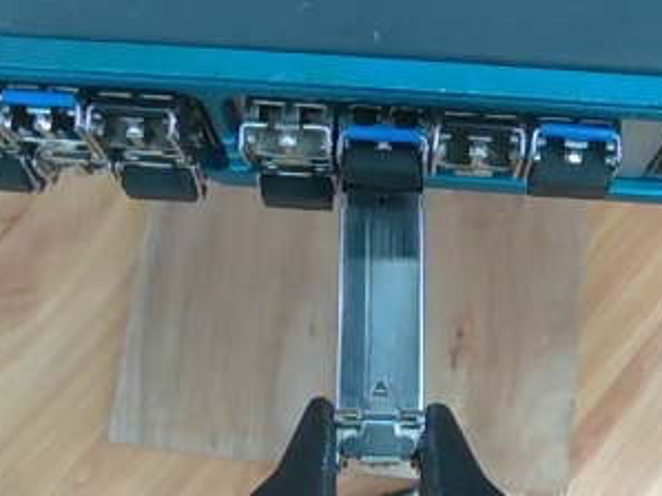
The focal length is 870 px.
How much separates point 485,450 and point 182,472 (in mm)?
148

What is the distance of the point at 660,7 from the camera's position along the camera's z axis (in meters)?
0.125

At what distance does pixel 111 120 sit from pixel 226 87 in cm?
2.0

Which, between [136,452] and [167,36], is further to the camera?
[136,452]

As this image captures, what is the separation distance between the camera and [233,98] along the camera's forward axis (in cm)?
13.7

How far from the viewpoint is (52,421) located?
1.426ft

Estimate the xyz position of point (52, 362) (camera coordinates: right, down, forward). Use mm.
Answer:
(-140, 58, 443)

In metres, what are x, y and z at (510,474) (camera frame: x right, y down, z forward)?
(0.085, 0.107, 0.398)

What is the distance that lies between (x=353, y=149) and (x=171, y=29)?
0.031 m

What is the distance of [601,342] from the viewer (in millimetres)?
424

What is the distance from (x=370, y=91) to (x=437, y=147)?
13 mm

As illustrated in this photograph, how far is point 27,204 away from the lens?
0.469 meters

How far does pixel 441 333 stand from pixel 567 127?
29.8cm

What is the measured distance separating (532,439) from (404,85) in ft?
1.024

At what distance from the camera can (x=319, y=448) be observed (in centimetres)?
11.9

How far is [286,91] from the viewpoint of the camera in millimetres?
129

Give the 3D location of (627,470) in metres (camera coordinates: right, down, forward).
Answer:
(0.144, 0.108, 0.405)

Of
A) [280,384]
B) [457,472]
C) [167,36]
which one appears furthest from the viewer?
[280,384]

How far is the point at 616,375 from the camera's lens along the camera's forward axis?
41.9 cm

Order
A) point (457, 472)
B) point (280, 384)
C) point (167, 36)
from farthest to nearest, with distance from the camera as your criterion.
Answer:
1. point (280, 384)
2. point (167, 36)
3. point (457, 472)

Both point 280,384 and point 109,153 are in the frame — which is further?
point 280,384

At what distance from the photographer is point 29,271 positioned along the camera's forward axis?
458mm

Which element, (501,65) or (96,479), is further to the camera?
(96,479)
